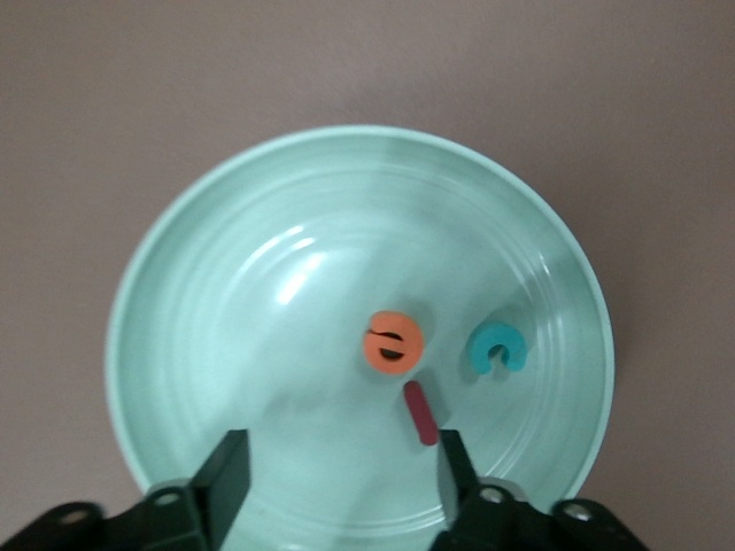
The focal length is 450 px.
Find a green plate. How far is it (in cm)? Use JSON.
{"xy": [286, 231], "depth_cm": 18.1}
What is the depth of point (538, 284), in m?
0.178
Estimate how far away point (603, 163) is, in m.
0.187
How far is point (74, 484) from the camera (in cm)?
20.5
